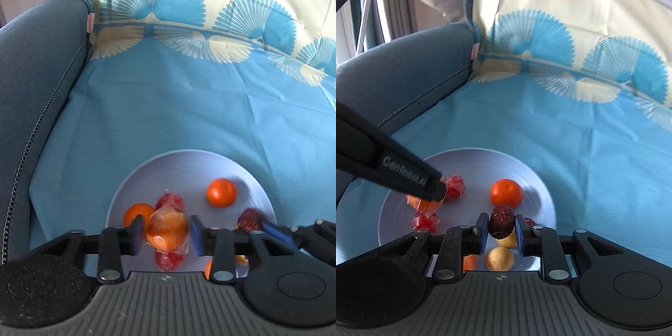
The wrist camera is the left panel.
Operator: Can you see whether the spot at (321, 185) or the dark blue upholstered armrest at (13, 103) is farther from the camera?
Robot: the spot at (321, 185)
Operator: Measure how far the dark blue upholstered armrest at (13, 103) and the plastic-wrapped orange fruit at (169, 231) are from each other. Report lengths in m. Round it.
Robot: 0.23 metres
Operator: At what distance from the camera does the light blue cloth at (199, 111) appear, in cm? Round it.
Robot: 30 centimetres
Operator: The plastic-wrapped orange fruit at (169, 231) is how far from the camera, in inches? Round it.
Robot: 5 inches
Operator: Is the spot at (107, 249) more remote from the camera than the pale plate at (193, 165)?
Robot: no
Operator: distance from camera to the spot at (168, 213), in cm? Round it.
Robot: 14 centimetres
